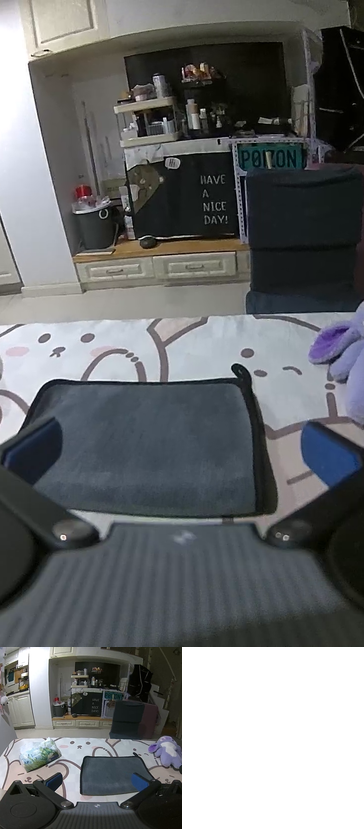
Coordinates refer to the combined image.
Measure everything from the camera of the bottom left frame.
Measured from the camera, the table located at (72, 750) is 52.4 centimeters away.
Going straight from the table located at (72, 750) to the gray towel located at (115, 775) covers 24.7 centimeters.
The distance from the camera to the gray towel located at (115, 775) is 39.1 centimeters.
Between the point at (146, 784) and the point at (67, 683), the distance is 246.9 centimeters.
